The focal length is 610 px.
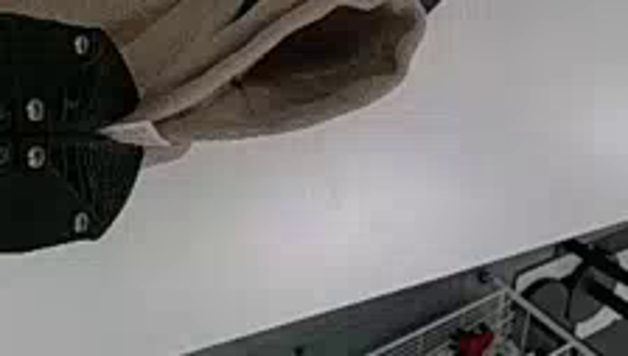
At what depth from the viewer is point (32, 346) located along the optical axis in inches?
16.83

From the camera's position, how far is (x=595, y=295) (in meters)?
2.338

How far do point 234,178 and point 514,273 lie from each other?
1.870 metres

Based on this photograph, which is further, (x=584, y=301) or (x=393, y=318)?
(x=584, y=301)

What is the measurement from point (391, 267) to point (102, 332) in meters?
0.252

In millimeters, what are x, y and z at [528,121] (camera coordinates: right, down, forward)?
(208, -55, 578)

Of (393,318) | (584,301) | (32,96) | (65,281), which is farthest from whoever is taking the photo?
(584,301)

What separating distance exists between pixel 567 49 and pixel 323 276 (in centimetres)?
31.3

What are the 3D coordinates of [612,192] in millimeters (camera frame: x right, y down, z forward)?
(351, 16, 699)

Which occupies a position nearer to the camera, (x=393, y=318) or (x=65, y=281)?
(x=65, y=281)

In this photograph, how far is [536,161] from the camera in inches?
23.94

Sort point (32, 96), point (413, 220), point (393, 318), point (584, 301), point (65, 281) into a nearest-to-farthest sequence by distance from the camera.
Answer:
1. point (32, 96)
2. point (65, 281)
3. point (413, 220)
4. point (393, 318)
5. point (584, 301)

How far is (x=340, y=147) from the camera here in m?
0.484

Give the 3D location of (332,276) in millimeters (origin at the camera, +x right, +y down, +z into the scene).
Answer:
(16, 84, 535)

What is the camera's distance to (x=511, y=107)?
22.00 inches

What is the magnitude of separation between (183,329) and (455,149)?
0.275 meters

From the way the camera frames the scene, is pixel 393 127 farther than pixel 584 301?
No

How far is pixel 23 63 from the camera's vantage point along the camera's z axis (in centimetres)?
15.8

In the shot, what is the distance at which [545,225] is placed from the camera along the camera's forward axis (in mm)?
659

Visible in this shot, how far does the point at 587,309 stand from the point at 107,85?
261.7 cm

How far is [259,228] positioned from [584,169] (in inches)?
15.12

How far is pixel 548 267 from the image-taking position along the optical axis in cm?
221.8

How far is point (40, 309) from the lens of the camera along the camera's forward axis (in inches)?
16.54
